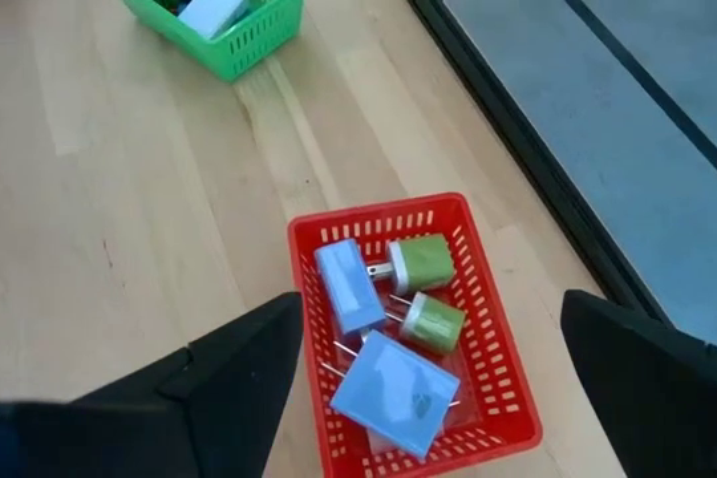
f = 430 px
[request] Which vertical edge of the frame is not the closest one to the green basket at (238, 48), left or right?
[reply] right
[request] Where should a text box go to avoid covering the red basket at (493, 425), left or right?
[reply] left
